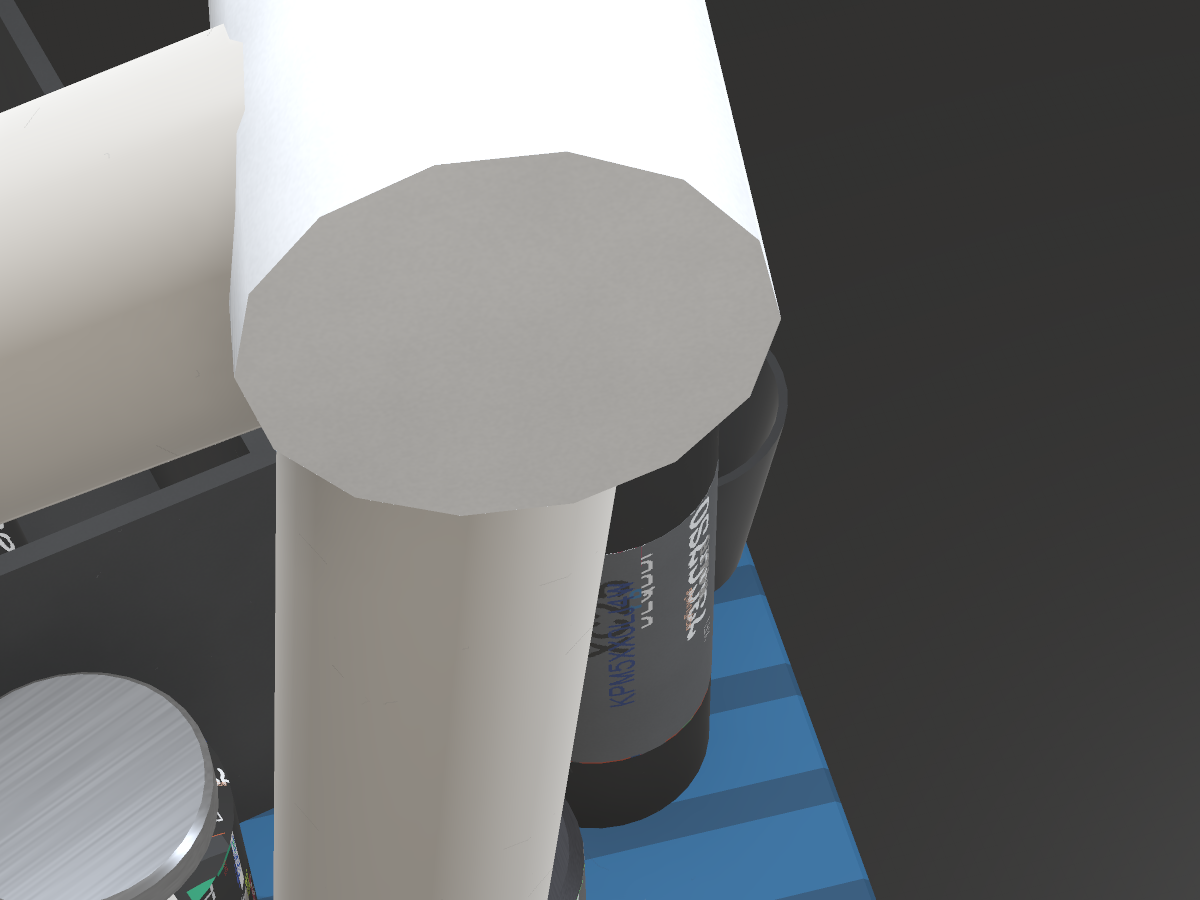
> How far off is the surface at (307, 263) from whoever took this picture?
31.4 cm
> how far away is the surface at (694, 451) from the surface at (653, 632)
7.5 cm
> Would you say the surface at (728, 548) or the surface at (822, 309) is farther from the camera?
The surface at (822, 309)
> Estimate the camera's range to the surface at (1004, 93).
241.3 cm
